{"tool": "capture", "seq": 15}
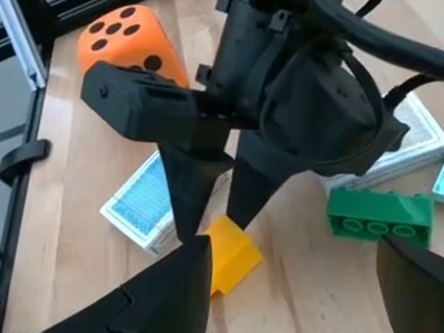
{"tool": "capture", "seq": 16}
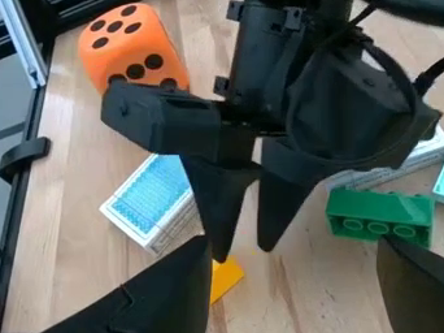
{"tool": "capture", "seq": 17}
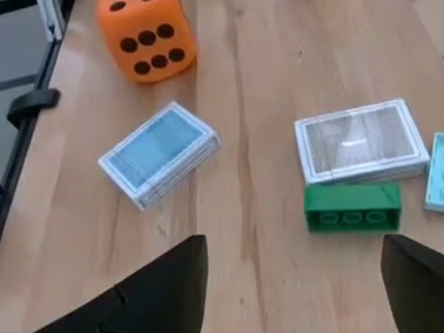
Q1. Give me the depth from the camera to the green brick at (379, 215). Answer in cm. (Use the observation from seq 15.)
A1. 25.7 cm.

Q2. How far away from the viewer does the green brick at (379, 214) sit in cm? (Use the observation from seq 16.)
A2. Around 25.7 cm.

